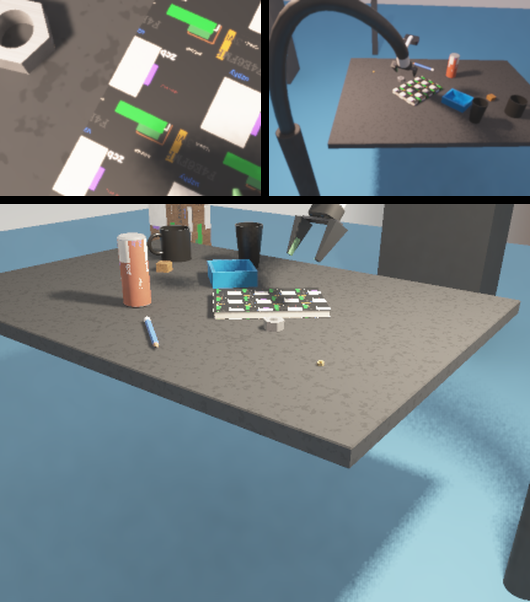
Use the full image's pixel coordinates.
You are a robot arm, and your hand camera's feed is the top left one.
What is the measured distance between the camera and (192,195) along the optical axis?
0.255 meters

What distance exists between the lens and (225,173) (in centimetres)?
25.7

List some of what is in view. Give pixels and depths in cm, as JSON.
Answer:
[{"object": "nut", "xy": [6, 20], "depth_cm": 29.1}, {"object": "book", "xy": [252, 108], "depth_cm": 26.4}]

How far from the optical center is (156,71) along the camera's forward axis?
0.891 ft

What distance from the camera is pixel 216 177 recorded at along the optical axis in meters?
0.257
